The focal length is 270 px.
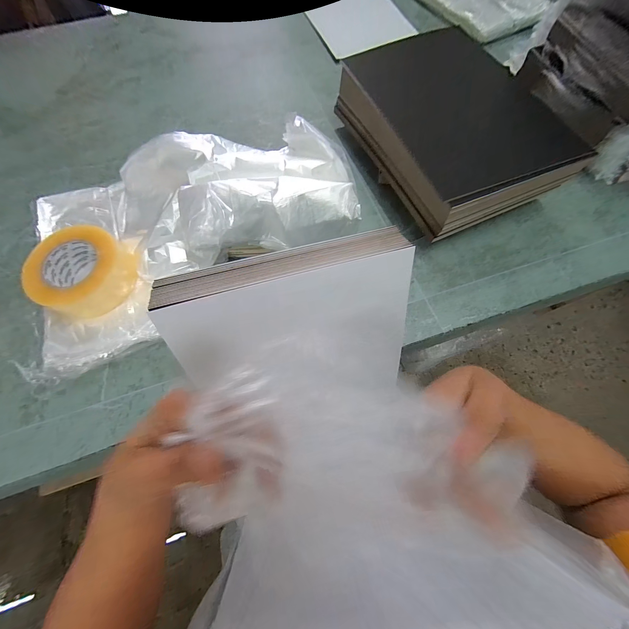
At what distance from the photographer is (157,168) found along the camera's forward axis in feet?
1.382

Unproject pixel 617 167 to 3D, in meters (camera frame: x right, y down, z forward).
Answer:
(0.554, -0.269, 0.489)

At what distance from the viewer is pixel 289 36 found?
0.767m

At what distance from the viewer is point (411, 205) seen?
456mm

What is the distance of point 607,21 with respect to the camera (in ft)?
1.376

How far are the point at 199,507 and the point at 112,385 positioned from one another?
348mm

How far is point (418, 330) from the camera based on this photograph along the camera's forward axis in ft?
1.348

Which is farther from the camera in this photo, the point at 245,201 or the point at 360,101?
the point at 360,101

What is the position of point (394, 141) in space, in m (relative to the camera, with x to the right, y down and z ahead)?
(0.130, -0.282, 0.436)

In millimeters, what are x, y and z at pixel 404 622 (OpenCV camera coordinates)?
(58, 197, 171)

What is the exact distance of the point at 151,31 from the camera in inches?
31.80

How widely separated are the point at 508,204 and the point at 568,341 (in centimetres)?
119.7

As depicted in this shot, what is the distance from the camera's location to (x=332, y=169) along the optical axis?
39.7cm

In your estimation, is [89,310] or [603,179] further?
[603,179]

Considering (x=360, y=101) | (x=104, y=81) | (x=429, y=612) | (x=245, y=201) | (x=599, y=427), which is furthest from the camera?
(x=599, y=427)

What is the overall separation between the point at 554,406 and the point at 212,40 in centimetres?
181.6

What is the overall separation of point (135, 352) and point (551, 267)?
679 millimetres

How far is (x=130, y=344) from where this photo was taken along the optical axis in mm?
394

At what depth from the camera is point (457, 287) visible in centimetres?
43.7

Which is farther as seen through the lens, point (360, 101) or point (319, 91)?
point (319, 91)

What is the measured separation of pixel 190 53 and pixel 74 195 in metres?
0.603

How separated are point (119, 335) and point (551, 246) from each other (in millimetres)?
713

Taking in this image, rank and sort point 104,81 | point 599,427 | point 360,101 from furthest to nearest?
point 599,427 → point 104,81 → point 360,101
